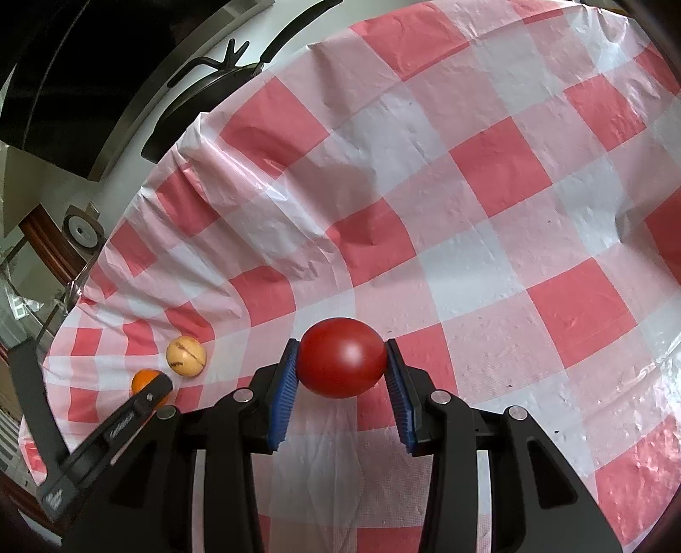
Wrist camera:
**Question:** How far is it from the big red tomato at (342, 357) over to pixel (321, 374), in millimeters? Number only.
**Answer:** 11

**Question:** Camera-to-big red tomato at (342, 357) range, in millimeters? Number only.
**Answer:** 99

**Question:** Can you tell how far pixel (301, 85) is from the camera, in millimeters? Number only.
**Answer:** 123

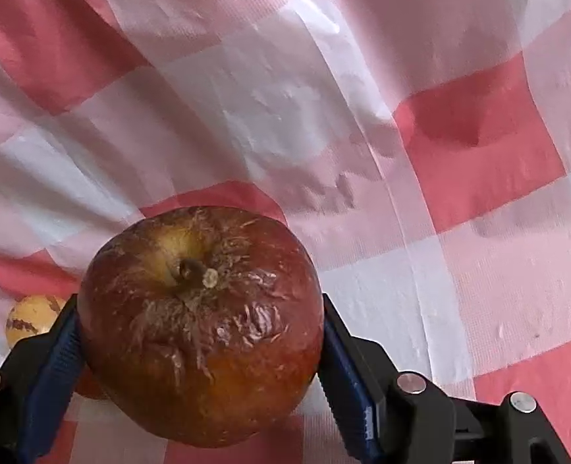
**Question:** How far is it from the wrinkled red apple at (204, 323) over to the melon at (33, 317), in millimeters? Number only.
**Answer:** 135

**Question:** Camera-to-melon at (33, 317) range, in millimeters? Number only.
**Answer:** 164

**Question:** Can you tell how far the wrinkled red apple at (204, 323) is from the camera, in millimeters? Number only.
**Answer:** 79

